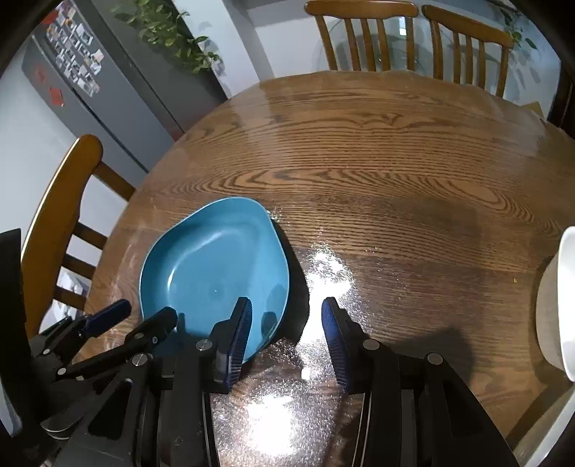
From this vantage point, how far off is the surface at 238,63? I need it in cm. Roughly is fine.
Depth: 78cm.
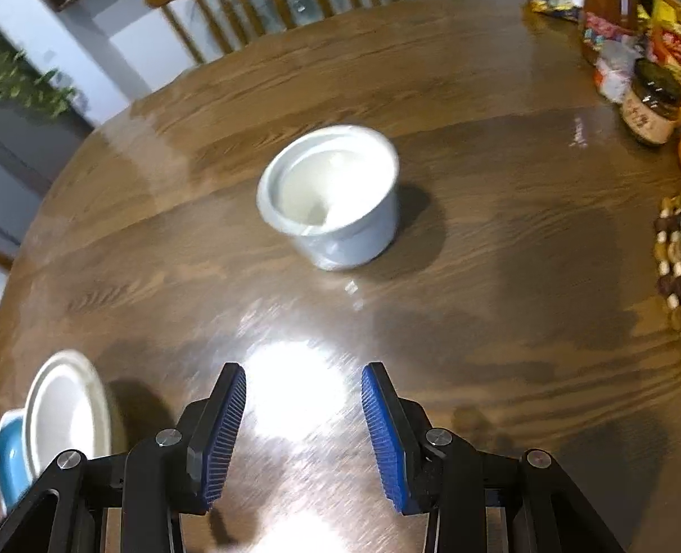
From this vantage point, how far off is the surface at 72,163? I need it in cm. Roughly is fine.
Depth: 49cm.
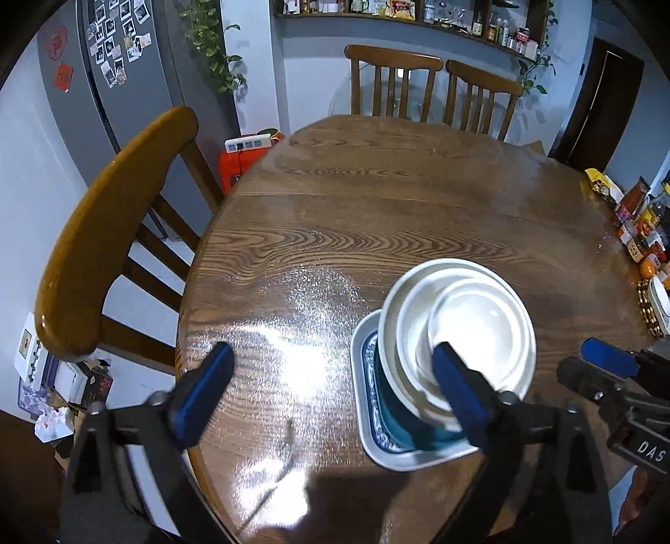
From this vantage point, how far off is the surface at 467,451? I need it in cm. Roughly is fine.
Depth: 16cm.
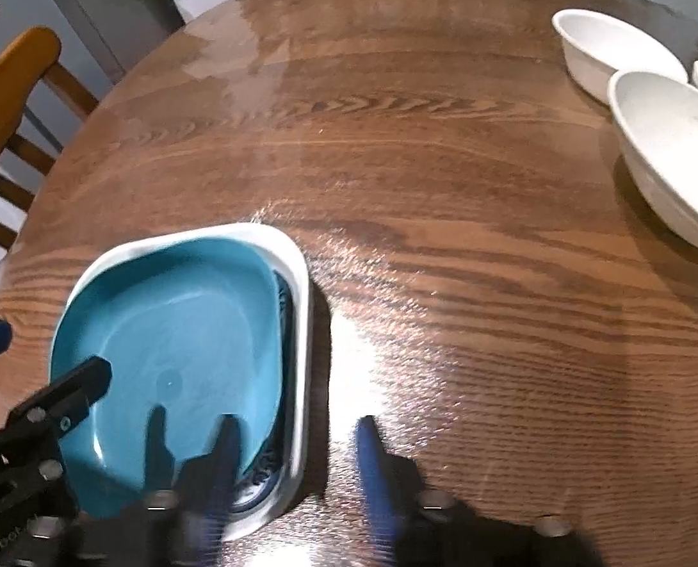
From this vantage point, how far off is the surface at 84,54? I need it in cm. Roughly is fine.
Depth: 76cm.
